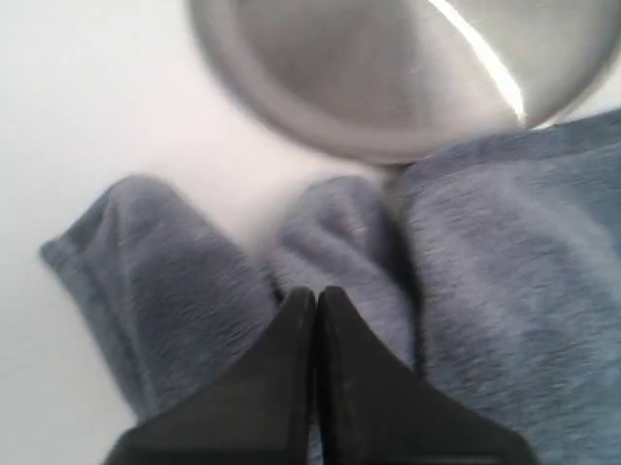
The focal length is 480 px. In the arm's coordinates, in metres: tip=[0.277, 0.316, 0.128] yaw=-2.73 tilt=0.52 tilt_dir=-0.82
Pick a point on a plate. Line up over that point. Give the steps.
Plate: at (388, 68)
Spot straight below the gripper: (354, 311)
Offset right in the picture ≈ 0.018 m
Offset up in the picture ≈ 0.136 m
Picture right, in the arm's axes = (cos(yaw), sin(yaw)) = (cos(-2.73), sin(-2.73)) = (-0.916, -0.400)
Picture up, in the arm's axes = (-sin(yaw), cos(yaw)) = (0.400, -0.916)
Move = offset right * picture right + offset up * picture up = 0.018 * (-0.916, -0.400) + 0.136 * (0.400, -0.916) = (0.038, -0.132) m
Target = tip + move = (0.277, 0.316) + (0.038, -0.132) = (0.315, 0.184) m
Length of the move = sqrt(0.038^2 + (-0.132)^2) = 0.137 m
Lined up before moving (within 0.02 m)? 0.137 >= 0.02, so no
